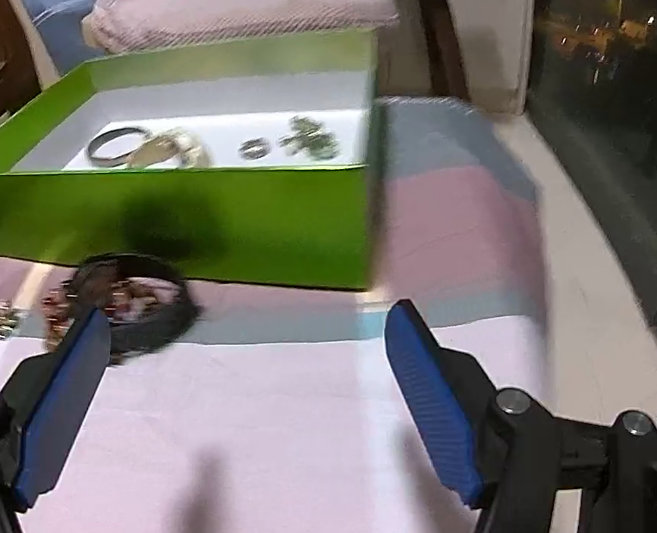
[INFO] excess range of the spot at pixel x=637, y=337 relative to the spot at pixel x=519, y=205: 395 mm
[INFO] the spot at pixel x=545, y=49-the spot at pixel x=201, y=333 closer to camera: the spot at pixel x=201, y=333
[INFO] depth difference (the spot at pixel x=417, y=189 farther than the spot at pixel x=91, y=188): 77 mm
